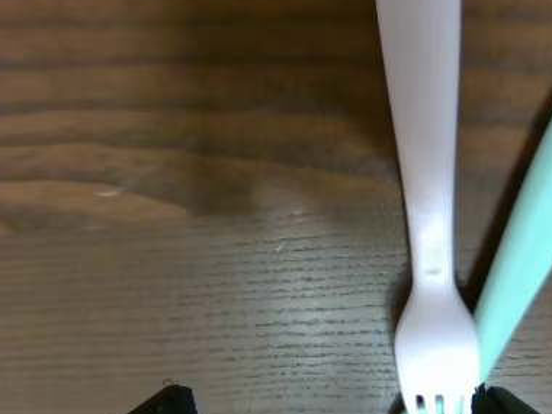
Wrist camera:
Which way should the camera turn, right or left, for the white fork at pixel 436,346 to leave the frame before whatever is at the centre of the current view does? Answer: Left.
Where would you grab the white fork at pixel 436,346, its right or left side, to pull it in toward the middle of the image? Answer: Left.
